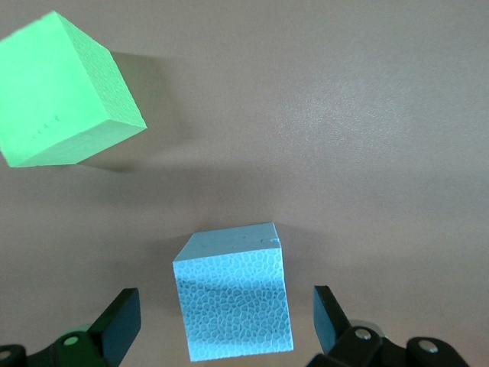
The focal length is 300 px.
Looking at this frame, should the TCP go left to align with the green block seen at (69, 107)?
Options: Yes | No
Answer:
Yes
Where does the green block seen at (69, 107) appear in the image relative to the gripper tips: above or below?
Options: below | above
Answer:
above
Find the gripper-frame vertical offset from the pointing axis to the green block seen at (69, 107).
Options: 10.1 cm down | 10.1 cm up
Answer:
10.1 cm up
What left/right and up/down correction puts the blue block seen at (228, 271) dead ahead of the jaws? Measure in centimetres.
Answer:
0.1 cm right / 1.4 cm up
